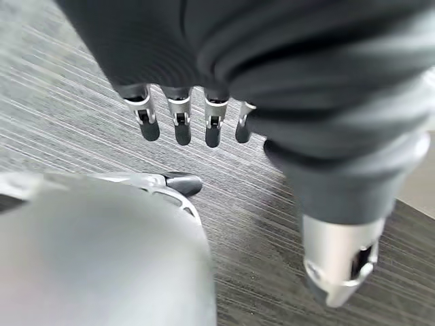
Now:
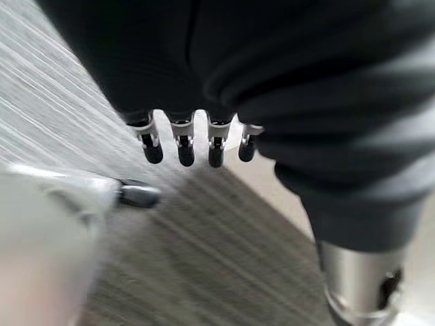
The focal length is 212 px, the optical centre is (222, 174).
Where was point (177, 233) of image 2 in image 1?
[276, 253]
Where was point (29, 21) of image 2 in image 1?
hidden
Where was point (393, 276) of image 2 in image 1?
on the gripper
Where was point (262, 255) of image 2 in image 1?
hidden
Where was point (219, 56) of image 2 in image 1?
on the gripper
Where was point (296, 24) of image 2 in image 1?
on the gripper
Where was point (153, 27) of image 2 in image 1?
on the gripper
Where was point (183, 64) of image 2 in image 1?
on the gripper
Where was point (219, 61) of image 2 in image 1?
on the gripper
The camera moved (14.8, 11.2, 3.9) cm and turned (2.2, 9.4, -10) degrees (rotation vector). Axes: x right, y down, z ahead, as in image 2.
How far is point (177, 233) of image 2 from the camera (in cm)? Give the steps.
Match in image 1: (276, 253)
Lens distortion: small
With the camera's turn undone = (276, 253) rotated by (-2.2, -9.4, 10) degrees = (226, 266)
Parallax in x = 226 - 177 = 49 px
Pixels from centre = 226 - 222 = 4 px
Depth = (focal length * move right - pixels from centre * move ahead) / parallax = (212 * 14.8 - 4 * 3.9) / 49 = (3137.6 - 15.6) / 49 = 3122 / 49 = 63.7 cm
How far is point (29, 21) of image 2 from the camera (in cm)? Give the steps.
Match in image 1: hidden, so can't triangulate
Depth by eye: about 51.9 cm
